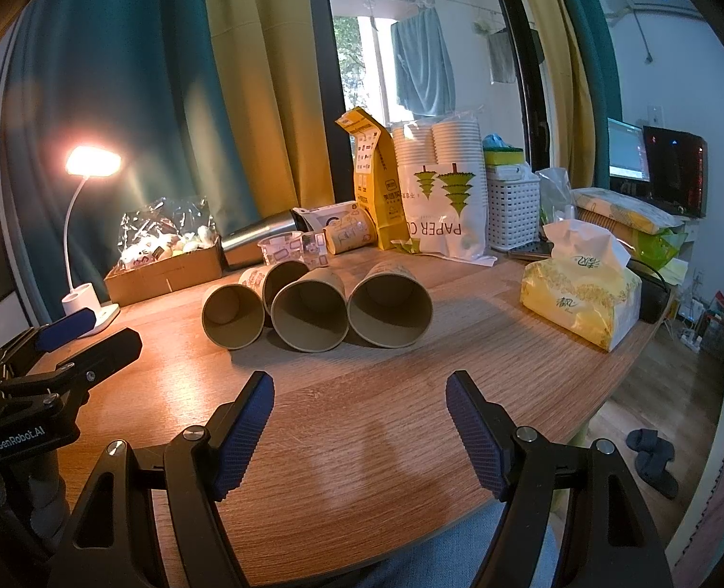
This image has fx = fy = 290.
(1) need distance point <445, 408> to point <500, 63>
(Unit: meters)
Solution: 2.166
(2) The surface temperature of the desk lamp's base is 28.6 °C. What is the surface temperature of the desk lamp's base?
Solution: The surface temperature of the desk lamp's base is 28.6 °C.
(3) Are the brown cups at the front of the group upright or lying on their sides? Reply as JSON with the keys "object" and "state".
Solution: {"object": "brown cups", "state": "lying on their sides"}
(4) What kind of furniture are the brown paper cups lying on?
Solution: A wooden table
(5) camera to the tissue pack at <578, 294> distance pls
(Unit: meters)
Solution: 0.224
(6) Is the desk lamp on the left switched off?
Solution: No, the lamp is lit.
